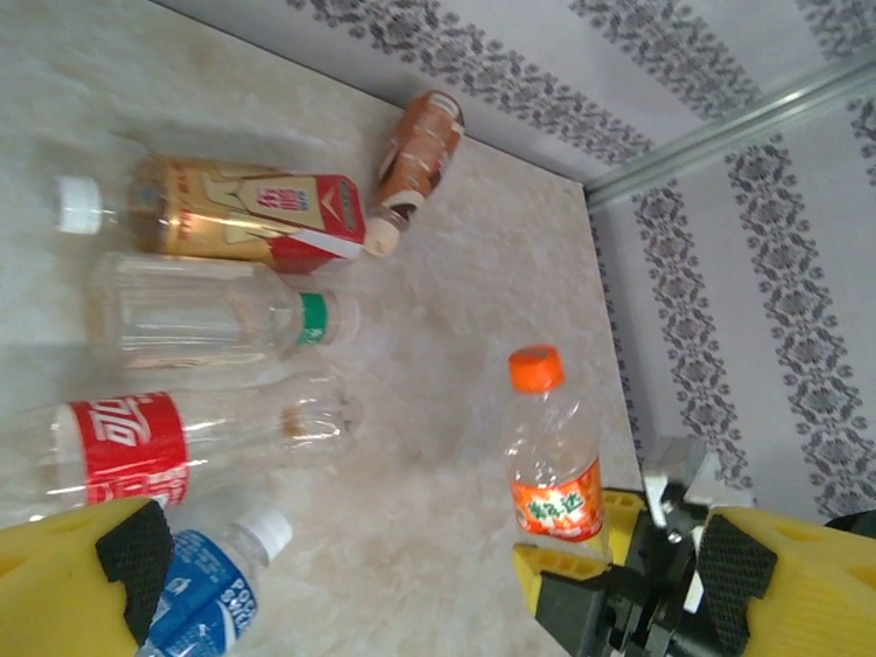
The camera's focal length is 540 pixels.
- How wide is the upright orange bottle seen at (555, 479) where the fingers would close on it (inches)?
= 2.0
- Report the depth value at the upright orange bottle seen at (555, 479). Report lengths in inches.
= 11.9
